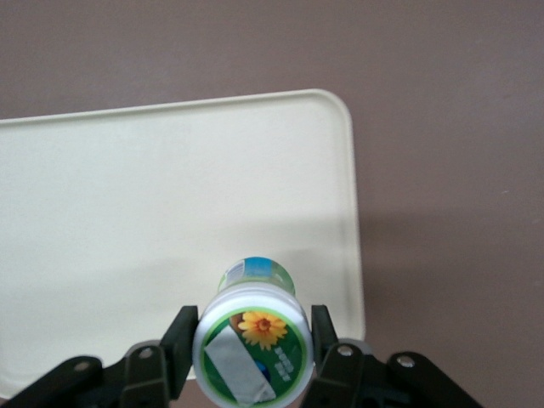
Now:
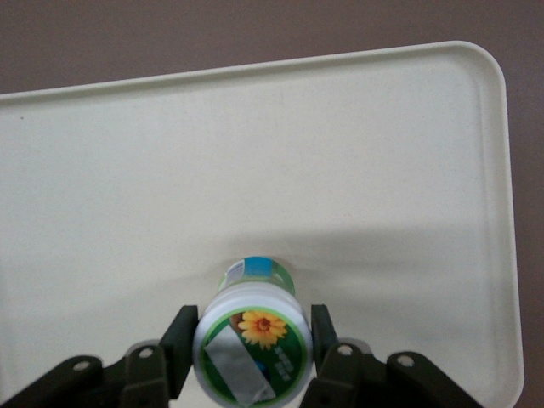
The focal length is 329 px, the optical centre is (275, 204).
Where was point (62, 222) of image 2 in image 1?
[28, 215]
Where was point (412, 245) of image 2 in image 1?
[288, 235]
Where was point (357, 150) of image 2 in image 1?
[246, 166]
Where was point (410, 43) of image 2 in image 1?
[287, 87]
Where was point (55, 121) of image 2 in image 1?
[20, 140]
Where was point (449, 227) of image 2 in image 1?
[315, 223]
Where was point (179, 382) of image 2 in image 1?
on the gripper
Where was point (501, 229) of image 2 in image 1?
[354, 225]
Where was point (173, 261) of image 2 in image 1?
[112, 245]
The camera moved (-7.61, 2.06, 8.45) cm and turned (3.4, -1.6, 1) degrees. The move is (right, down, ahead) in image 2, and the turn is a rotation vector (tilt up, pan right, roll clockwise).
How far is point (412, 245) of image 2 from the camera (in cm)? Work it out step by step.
Same point in image 1: (288, 235)
Lens distortion: small
Corrected for the turn = (288, 235) rotated by (-3.4, 1.6, -1) degrees = (298, 255)
Parallax in x = 298 - 412 = -114 px
Pixels from centre = 298 - 275 = 23 px
Depth = (focal length * move right - pixels from centre * move ahead) / parallax = (329 * (-7.61) - 23 * 8.45) / (-114) = (-2503.69 - 194.35) / (-114) = -2698.04 / (-114) = 23.7 cm
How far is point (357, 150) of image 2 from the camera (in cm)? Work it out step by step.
Same point in image 1: (246, 166)
Lens distortion: small
Corrected for the turn = (246, 166) rotated by (-3.4, 1.6, -1) degrees = (255, 186)
Parallax in x = 255 - 357 = -102 px
Pixels from centre = 255 - 275 = -20 px
Depth = (focal length * move right - pixels from centre * move ahead) / parallax = (329 * (-7.61) - (-20) * 8.45) / (-102) = (-2503.69 - (-169)) / (-102) = -2334.69 / (-102) = 22.9 cm
